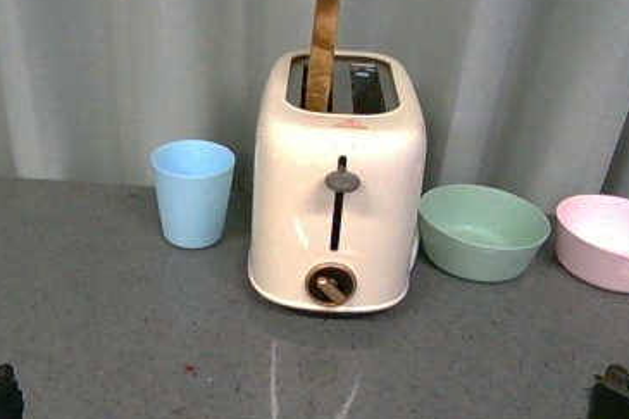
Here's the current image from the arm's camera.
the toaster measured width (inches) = 5.0
